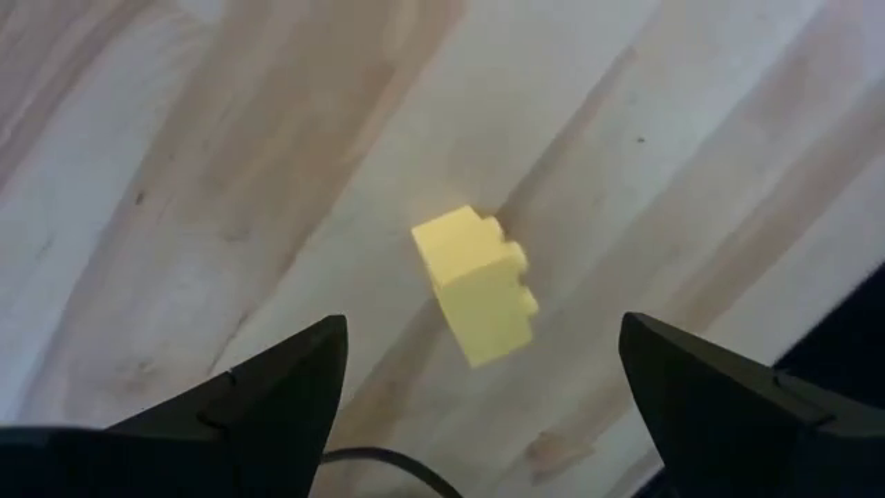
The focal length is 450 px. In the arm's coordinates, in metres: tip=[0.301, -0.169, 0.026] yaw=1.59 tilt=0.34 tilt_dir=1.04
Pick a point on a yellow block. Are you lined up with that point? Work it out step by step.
Yellow block: pixel (476, 285)
Where the gripper would land: (477, 314)
Gap right in the picture ≈ 0.000 m
Gap up in the picture ≈ 0.008 m
Picture right, in the arm's axes = (cos(yaw), sin(yaw)) = (cos(1.59), sin(1.59)) = (-0.019, 1.000)
Picture up, in the arm's axes = (-sin(yaw), cos(yaw)) = (-1.000, -0.019)
Move = gap right * picture right + gap up * picture up = 0.000 * (-0.019, 1.000) + 0.008 * (-1.000, -0.019) = (-0.008, 0.000) m
Target = tip + move = (0.301, -0.169) + (-0.008, 0.000) = (0.293, -0.169) m
Length of the move = sqrt((-0.008)^2 + 0.000^2) = 0.008 m
Lined up (within 0.02 m)? 0.008 < 0.02, so yes
